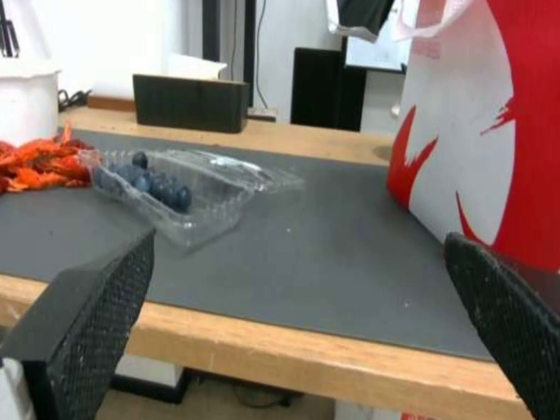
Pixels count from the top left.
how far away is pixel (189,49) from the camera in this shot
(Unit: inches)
39.8 in
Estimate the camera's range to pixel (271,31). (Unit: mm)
2705 mm
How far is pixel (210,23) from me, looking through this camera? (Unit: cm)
96.1 cm
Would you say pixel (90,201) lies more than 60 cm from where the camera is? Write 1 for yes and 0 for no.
0
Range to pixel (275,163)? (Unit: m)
0.577 m
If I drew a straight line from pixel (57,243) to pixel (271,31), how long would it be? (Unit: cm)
261.6 cm
